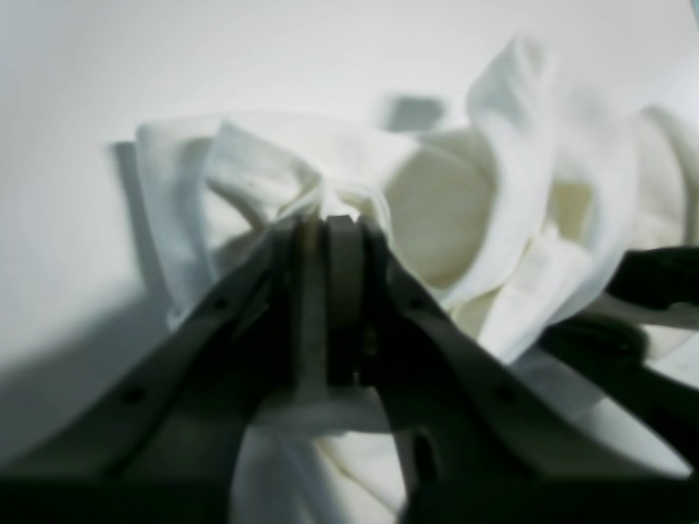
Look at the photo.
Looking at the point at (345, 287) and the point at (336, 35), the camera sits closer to the point at (345, 287).
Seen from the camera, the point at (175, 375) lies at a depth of 0.063 m.
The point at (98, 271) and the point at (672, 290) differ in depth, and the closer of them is the point at (98, 271).
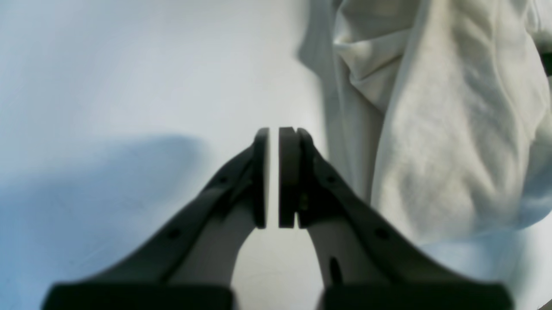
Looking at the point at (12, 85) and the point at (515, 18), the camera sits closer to the point at (12, 85).
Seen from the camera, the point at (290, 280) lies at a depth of 0.180 m.
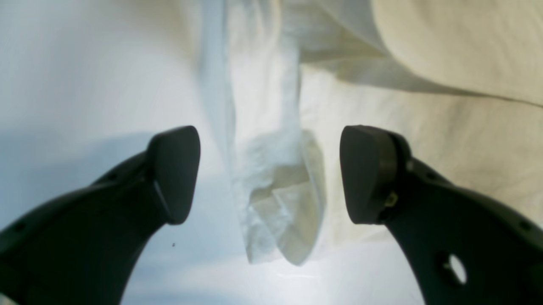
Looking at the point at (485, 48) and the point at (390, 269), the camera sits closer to the point at (485, 48).
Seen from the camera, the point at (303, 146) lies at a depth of 0.149 m.
